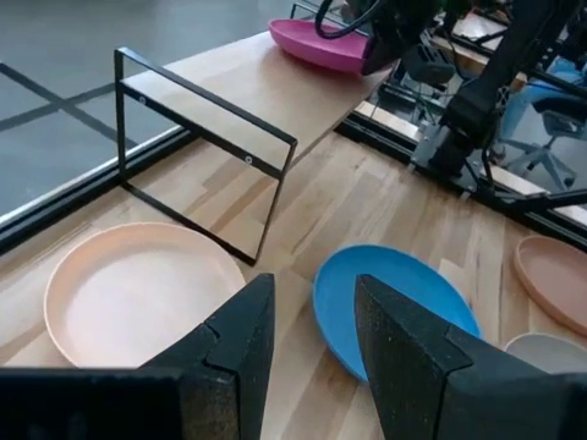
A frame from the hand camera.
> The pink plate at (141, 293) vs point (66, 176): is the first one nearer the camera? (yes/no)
Yes.
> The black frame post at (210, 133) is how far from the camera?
About 38.2cm.
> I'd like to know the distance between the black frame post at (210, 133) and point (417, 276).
About 30.9cm.
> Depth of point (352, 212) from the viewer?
About 59.8cm.
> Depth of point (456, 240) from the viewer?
About 62.4cm.
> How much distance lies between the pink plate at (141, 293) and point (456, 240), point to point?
About 47.0cm.
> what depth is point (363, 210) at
About 60.9cm.
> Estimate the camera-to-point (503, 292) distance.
About 56.1cm.
